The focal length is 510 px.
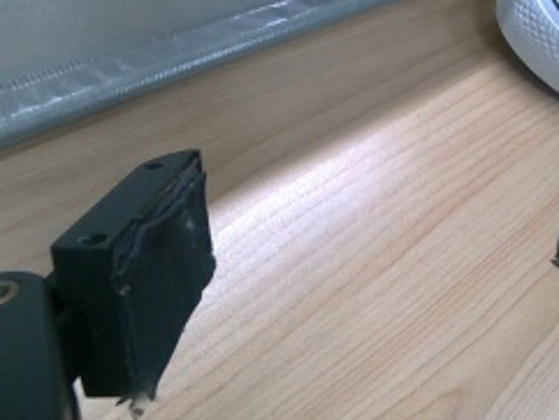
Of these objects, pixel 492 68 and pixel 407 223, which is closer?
pixel 407 223

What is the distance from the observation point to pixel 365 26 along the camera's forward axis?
10.54 inches

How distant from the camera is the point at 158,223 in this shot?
0.086 meters

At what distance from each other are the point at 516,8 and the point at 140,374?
266 mm

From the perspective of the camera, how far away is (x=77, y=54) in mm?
222

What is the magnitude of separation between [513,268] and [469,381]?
0.058 m

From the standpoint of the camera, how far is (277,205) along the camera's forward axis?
0.689 ft

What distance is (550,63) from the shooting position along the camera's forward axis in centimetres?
25.4

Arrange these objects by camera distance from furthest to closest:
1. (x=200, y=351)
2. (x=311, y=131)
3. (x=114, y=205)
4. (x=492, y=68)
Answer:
(x=492, y=68), (x=311, y=131), (x=200, y=351), (x=114, y=205)

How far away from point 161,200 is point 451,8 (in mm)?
266

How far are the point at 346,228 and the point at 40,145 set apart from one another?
0.402 ft

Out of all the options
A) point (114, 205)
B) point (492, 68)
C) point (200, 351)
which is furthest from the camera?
point (492, 68)

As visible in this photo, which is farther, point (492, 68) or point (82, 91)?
point (492, 68)

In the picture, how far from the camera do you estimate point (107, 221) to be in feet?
0.261

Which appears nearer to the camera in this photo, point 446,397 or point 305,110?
point 446,397

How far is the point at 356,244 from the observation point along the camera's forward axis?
208 millimetres

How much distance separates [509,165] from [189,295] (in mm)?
200

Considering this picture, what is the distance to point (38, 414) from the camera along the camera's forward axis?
0.055m

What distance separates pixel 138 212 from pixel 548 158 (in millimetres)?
238

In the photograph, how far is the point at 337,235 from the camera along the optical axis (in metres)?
0.209

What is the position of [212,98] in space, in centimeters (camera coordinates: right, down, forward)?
(-2.9, -4.9, 22.8)

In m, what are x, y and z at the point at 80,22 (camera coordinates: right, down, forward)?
(-0.086, -0.082, 0.231)

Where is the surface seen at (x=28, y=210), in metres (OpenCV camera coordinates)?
(-0.087, 0.000, 0.193)
